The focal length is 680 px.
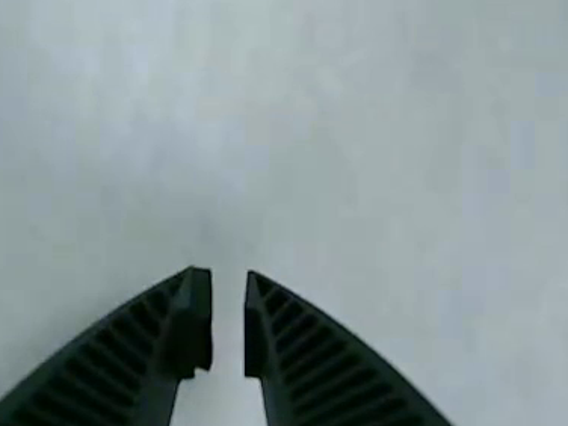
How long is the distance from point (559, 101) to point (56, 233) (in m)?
0.109

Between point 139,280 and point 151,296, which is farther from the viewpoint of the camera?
point 139,280

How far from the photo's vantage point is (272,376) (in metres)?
0.103

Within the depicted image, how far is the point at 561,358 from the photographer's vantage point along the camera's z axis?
14.1 cm

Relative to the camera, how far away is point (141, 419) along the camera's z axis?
9.5cm

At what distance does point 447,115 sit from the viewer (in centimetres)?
14.4

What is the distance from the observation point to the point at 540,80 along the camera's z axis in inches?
5.65

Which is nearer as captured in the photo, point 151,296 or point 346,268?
point 151,296

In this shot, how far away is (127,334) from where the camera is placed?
11.3cm

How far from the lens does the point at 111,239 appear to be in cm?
14.5

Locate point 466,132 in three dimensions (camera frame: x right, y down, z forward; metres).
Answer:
(0.038, -0.017, 0.144)

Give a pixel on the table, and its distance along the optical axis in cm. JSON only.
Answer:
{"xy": [215, 27], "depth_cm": 14.7}

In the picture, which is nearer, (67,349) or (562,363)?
(67,349)

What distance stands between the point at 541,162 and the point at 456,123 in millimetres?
19

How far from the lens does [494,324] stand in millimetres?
141

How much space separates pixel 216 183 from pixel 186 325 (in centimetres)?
3.8

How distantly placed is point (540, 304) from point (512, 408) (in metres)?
0.021

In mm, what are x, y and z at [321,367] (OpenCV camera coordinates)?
(5, 23, 104)
